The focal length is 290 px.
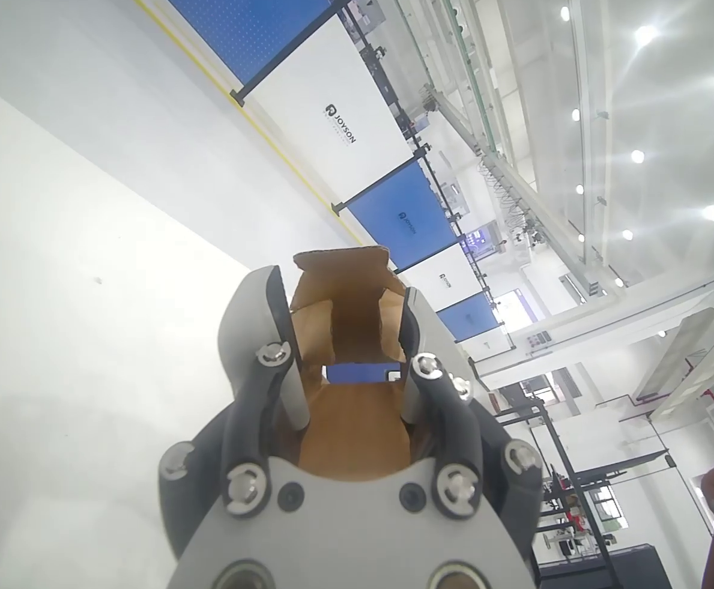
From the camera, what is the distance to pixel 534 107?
4.773 meters

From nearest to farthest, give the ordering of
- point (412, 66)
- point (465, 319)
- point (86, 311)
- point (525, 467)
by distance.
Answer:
point (525, 467) → point (86, 311) → point (412, 66) → point (465, 319)

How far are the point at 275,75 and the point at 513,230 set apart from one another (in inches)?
212.46

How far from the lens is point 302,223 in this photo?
2.609 meters

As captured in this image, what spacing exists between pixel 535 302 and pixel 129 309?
7.129 meters

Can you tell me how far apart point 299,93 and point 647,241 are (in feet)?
19.542

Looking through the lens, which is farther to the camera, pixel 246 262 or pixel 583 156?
pixel 583 156

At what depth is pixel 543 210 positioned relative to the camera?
561.3cm

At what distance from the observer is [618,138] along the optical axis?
3903 millimetres

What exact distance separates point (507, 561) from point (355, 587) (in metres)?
0.029

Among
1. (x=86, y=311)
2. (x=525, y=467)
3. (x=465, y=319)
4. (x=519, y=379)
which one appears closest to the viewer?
(x=525, y=467)

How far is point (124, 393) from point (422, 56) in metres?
5.618

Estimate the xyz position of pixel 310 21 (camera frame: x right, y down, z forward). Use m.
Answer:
(-0.355, -2.093, 2.120)

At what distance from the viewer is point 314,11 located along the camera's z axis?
207.3 centimetres

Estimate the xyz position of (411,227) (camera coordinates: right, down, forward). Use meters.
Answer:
(0.697, -0.858, 3.733)

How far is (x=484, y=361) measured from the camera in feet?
20.866

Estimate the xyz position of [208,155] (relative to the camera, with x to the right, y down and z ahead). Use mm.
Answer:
(-970, -907, 1845)

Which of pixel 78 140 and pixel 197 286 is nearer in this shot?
pixel 197 286

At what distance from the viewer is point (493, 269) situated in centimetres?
644.8

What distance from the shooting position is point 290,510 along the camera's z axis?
0.188ft

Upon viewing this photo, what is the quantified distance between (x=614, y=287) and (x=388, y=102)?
5.288 m

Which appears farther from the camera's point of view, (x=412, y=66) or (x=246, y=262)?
(x=412, y=66)

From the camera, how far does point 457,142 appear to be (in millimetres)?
5229
